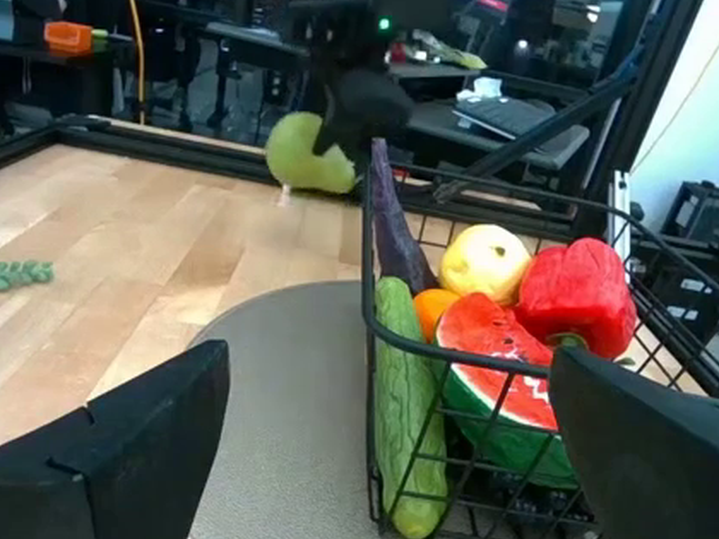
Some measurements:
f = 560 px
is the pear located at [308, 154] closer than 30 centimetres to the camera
No.
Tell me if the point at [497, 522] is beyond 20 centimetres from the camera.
Yes.
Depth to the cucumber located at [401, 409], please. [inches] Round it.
About 12 inches from the camera.
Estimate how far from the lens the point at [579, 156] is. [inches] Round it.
Its depth is about 35 inches.
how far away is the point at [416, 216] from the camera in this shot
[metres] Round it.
Its depth is about 0.77 metres.
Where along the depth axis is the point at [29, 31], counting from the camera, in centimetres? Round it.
It's roughly 194 centimetres from the lens.
